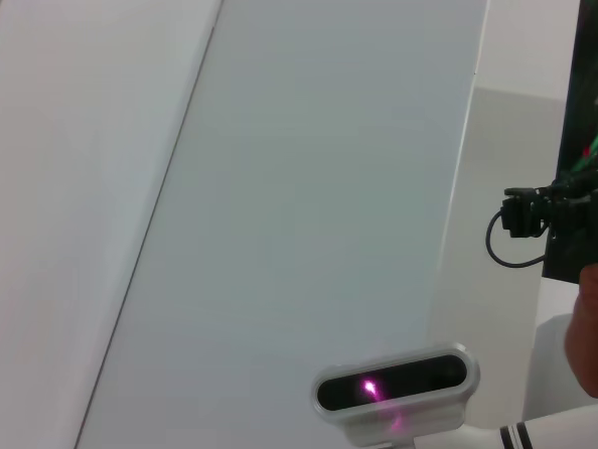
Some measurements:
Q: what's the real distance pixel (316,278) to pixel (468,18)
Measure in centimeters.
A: 44.7
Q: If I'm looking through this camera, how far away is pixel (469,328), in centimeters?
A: 191.1
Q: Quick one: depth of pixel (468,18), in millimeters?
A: 910
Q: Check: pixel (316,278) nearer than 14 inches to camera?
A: Nope
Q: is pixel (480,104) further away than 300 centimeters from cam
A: Nope
